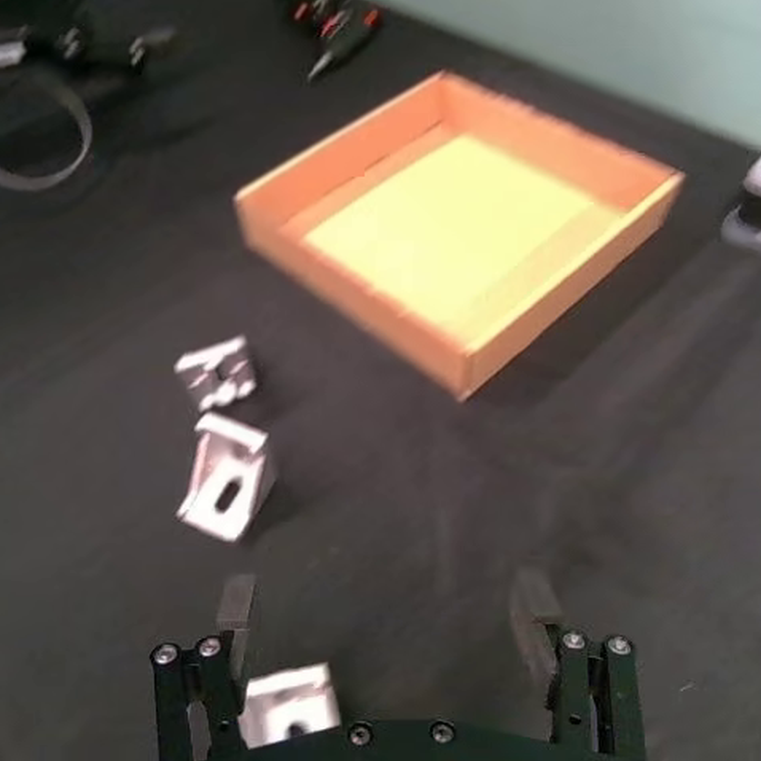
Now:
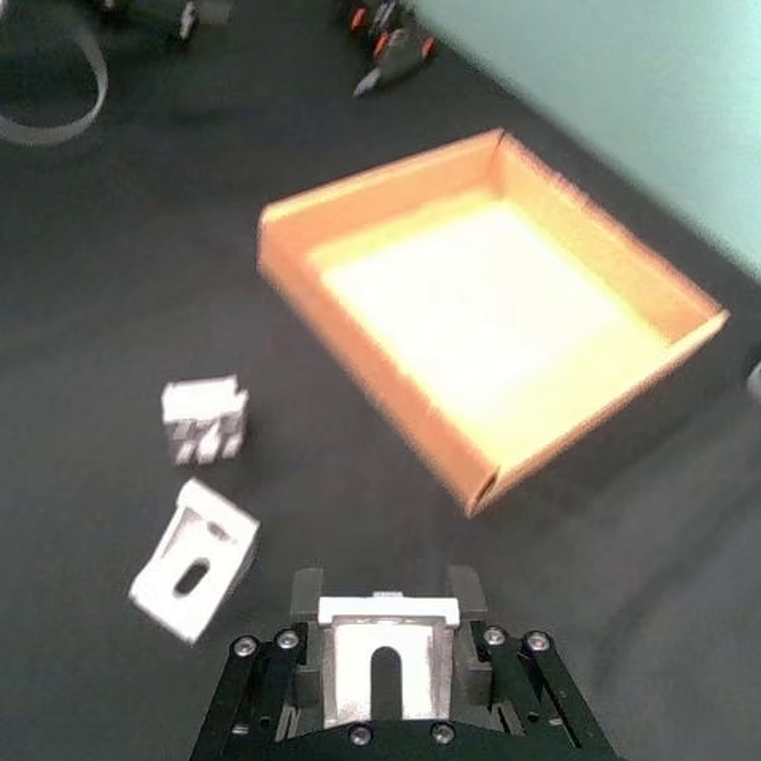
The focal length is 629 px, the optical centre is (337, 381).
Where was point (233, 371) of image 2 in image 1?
[240, 332]
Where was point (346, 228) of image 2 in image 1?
[318, 191]
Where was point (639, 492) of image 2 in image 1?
[624, 351]
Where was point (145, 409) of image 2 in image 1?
[170, 379]
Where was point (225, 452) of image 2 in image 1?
[240, 395]
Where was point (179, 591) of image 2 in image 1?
[219, 508]
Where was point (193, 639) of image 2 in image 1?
[236, 540]
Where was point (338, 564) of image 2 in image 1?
[352, 463]
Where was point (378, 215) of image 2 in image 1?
[345, 173]
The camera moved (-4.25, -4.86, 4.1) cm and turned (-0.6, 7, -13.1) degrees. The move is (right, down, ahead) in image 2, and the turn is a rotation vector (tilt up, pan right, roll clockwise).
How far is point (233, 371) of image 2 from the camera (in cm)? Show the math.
Same point in image 1: (240, 332)
Lens distortion: small
Corrected for the turn = (240, 332) rotated by (0.6, -7, 13.1) degrees = (175, 294)
Shift in y = 294 - 371 = -77 px
Pixels from centre = 294 - 381 = -87 px
Depth = (focal length × move down - pixels from centre × move ahead) / shift = (629 × (-4.86) - (-87) × 4.1) / (-77) = (-3056.94 - (-356.7)) / (-77) = -2700.24 / (-77) = 35.1 cm
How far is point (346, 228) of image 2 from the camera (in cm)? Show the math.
Same point in image 1: (318, 191)
Lens distortion: small
Corrected for the turn = (318, 191) rotated by (0.6, -7, 13.1) degrees = (286, 174)
Shift in x = 286 - 346 = -60 px
Pixels from centre = 286 - 337 = -51 px
Depth = (focal length × move right - pixels from centre × move ahead) / shift = (629 × (-4.25) - (-51) × 4.1) / (-60) = (-2673.25 - (-209.1)) / (-60) = -2464.15 / (-60) = 41.1 cm
